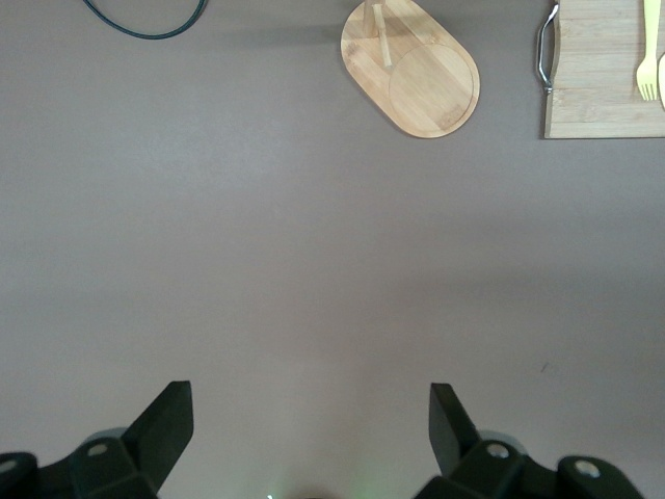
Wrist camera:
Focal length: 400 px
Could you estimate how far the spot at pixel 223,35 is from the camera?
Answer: 22.7 inches
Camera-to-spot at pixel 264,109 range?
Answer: 23.3 inches
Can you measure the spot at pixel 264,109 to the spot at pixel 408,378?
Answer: 18.9 inches
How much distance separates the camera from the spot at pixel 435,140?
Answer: 23.3 inches
